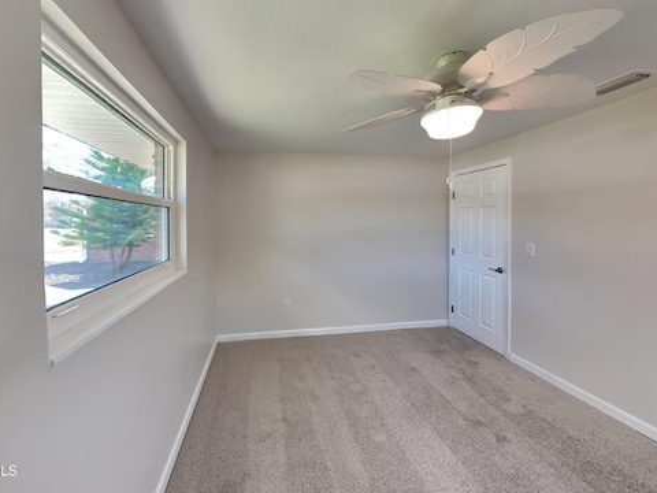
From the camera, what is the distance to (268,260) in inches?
132

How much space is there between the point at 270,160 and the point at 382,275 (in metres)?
1.93

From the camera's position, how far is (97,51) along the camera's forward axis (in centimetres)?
90

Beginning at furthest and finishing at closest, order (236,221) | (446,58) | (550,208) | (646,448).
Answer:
(236,221) > (550,208) > (646,448) > (446,58)

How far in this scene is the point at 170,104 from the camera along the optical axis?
162 cm

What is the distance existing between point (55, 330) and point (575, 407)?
10.3 feet

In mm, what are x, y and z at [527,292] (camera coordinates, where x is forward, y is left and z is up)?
(2890, -1766, -417)

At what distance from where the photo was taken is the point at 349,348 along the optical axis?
3180 mm

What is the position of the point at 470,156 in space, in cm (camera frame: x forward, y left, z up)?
(350, -154, 100)

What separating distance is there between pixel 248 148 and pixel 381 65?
1.94 metres

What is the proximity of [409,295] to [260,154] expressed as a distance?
8.20 feet

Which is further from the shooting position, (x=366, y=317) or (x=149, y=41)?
(x=366, y=317)

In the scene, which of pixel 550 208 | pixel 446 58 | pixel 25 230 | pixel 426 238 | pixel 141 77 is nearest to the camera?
pixel 25 230

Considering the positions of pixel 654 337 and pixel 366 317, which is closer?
pixel 654 337

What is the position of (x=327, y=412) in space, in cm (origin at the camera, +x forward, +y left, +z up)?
(210, 3, -118)

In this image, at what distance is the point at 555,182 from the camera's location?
8.66ft

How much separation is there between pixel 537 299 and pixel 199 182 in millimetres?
3097

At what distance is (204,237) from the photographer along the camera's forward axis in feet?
8.46

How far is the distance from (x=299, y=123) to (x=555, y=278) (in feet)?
8.08

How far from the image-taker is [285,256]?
3.40 meters

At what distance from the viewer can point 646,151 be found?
2100 mm

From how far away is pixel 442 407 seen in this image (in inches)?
88.0
